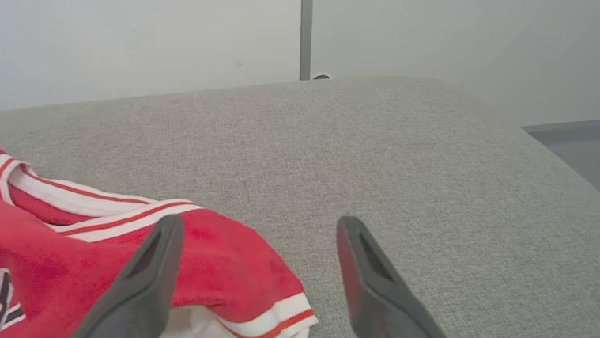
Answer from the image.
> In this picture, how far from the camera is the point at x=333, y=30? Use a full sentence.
From the viewpoint of this photo, the point at x=333, y=30 is 26.9 inches away.
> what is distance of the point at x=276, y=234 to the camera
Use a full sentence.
The range from the camera to the point at x=276, y=234 is 9.7 inches.
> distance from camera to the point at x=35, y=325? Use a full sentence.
The camera sees the point at x=35, y=325 at a depth of 5.5 inches.
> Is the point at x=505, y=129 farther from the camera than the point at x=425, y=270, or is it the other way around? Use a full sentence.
Of the point at x=505, y=129 and the point at x=425, y=270, the one with the larger depth is the point at x=505, y=129.
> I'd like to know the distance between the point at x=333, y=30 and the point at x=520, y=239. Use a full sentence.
As the crow flies, the point at x=333, y=30 to the point at x=520, y=239 is 20.2 inches.
